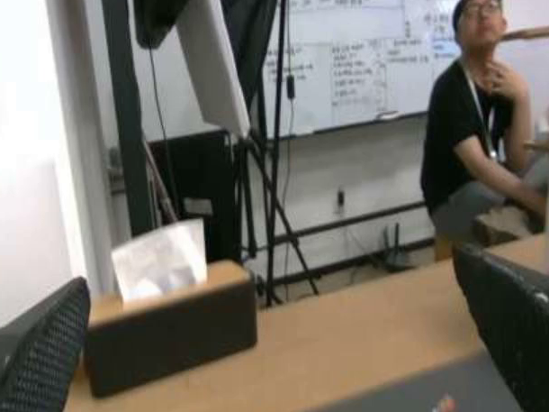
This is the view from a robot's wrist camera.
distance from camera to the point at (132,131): 0.7 m
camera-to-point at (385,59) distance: 2.8 m
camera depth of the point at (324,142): 2.9 m
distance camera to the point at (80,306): 0.1 m
